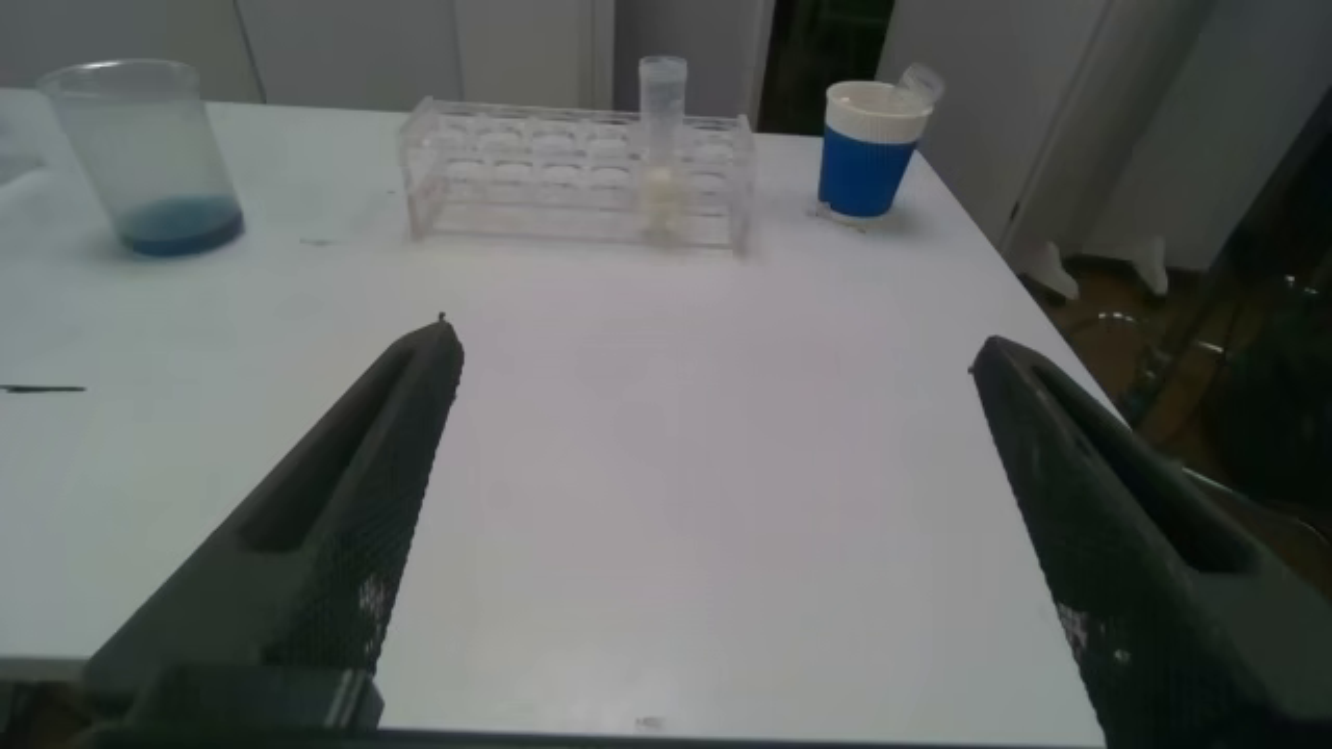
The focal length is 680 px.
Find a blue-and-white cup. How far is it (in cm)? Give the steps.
Pixel: (877, 117)
Edge pixels: (869, 217), (881, 84)
Apparent size = sqrt((881 - 869)^2 + (217 - 84)^2) = 134 px
Physical size: about 10.0 cm
Depth = focal length * physical size / apparent size = 680 * 10.0 / 134 = 50.7 cm
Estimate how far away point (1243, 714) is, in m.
0.063
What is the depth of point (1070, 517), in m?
0.091
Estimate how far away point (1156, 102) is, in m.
1.637
